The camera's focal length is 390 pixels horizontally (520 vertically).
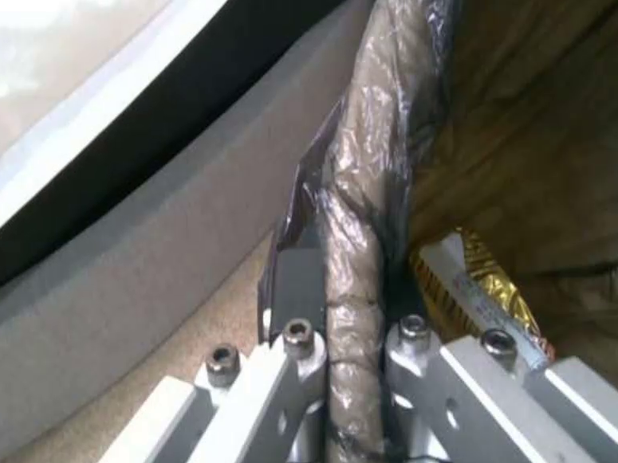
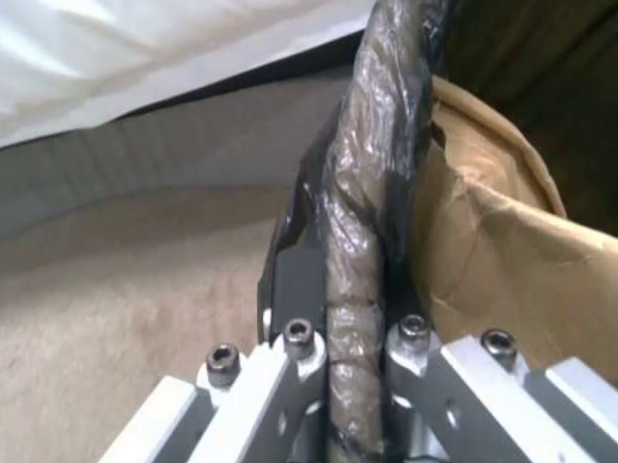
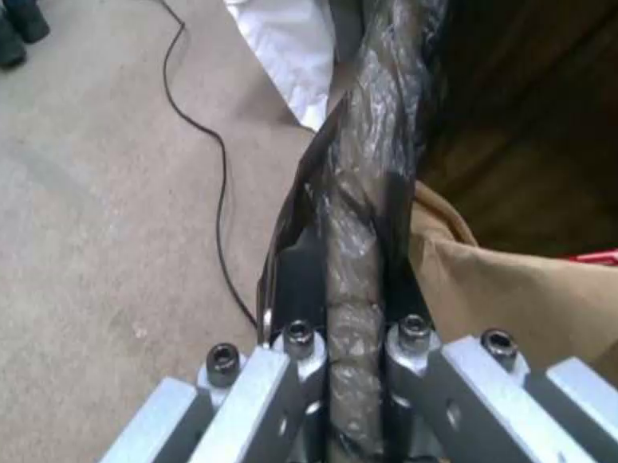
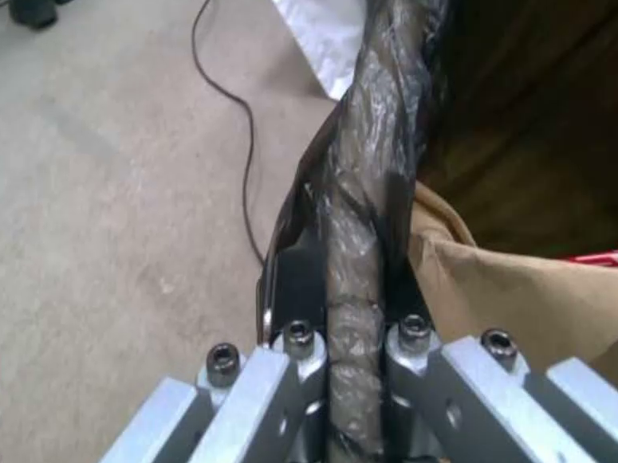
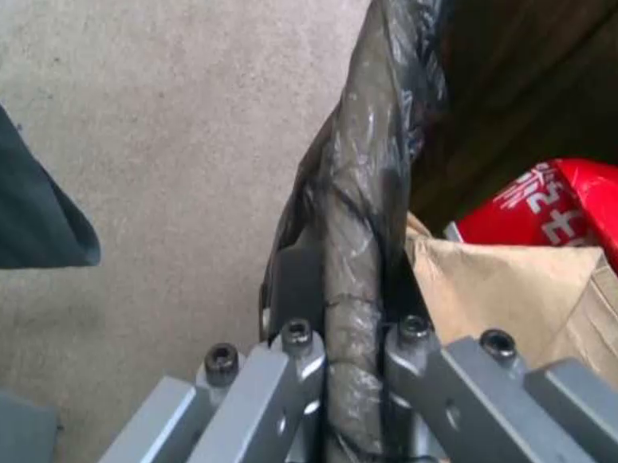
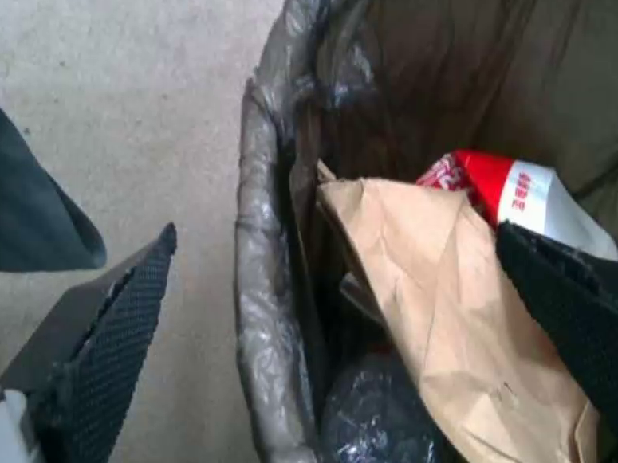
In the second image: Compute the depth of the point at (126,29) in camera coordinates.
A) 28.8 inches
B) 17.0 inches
B) 17.0 inches
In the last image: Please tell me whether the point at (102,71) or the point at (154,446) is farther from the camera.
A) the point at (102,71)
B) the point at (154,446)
A) the point at (102,71)
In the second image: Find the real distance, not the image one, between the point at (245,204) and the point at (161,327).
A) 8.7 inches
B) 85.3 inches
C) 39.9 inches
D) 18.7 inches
A) 8.7 inches
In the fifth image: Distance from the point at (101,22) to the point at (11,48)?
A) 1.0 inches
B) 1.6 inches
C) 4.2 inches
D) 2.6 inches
C) 4.2 inches
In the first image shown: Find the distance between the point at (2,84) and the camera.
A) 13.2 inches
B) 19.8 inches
A) 13.2 inches
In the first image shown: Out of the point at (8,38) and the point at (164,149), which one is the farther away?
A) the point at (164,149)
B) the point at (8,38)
A) the point at (164,149)
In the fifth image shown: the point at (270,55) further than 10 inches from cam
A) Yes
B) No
A) Yes
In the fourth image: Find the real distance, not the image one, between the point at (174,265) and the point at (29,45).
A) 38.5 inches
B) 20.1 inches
A) 38.5 inches
